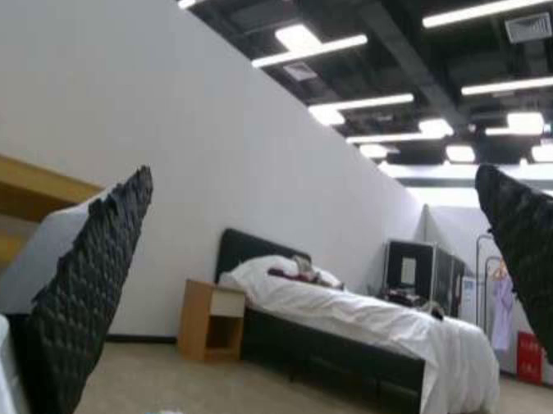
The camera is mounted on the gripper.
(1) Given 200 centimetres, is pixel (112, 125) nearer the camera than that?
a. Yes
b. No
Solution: b
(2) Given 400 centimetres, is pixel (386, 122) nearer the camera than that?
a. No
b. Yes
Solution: a
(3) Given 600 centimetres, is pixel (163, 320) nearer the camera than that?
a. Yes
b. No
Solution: a
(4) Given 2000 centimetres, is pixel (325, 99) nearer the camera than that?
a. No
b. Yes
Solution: b
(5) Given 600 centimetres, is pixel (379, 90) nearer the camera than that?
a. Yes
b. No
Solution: b
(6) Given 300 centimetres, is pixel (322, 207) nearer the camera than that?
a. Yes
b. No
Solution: b
